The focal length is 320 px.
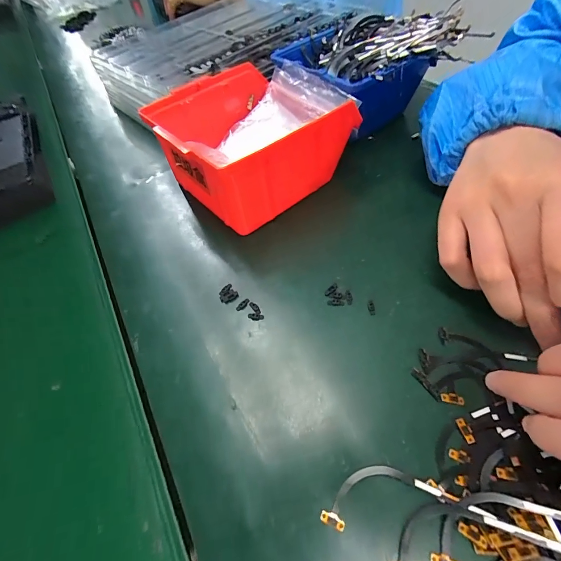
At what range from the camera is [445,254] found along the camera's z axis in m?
0.185

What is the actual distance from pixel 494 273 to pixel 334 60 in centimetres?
26.1

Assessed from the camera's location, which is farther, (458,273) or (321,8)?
(321,8)

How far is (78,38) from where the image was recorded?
22.46 inches

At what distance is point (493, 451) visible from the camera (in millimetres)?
148

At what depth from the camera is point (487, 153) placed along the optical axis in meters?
0.197

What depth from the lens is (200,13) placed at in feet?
1.364

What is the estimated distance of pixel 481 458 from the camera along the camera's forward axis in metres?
0.148

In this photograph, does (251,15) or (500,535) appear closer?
(500,535)

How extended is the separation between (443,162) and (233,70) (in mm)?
200

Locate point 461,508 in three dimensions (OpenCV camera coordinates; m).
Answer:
(0.076, 0.096, 0.137)

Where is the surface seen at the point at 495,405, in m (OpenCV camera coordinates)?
(0.107, 0.062, 0.160)

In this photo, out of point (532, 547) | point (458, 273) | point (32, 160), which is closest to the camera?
point (532, 547)

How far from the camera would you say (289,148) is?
212 mm

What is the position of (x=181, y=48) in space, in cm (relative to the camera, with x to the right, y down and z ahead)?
(-11.9, -28.1, 38.2)

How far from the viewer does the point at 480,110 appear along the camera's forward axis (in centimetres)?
20.2

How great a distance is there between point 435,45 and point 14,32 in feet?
3.551

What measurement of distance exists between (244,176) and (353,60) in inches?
7.13

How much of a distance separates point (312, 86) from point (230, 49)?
0.155 meters

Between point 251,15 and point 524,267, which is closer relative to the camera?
point 524,267

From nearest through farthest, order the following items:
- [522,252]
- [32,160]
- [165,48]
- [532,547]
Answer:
1. [532,547]
2. [522,252]
3. [32,160]
4. [165,48]

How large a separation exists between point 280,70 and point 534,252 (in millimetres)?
256

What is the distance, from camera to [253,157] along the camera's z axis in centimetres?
20.1
